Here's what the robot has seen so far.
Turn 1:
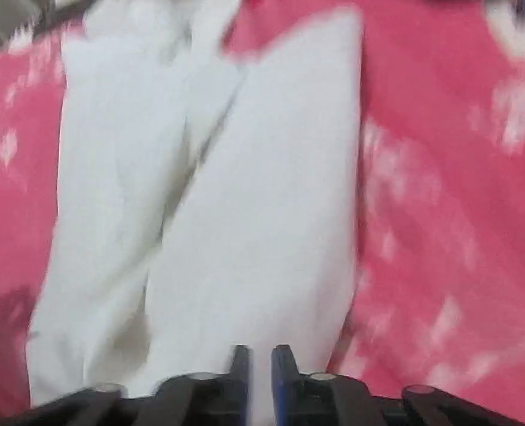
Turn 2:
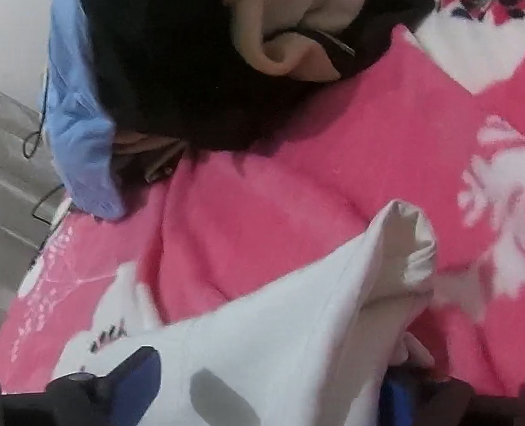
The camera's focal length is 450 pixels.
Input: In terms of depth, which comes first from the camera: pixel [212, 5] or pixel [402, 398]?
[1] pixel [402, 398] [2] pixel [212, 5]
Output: [1] pixel [402, 398]
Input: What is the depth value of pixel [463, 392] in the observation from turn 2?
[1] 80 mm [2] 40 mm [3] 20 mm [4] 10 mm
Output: [1] 80 mm
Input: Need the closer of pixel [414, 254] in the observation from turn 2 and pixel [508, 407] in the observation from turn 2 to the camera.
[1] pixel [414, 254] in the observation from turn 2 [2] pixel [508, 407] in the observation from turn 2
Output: [2] pixel [508, 407] in the observation from turn 2
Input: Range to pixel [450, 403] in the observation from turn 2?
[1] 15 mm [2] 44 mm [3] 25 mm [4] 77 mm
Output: [4] 77 mm
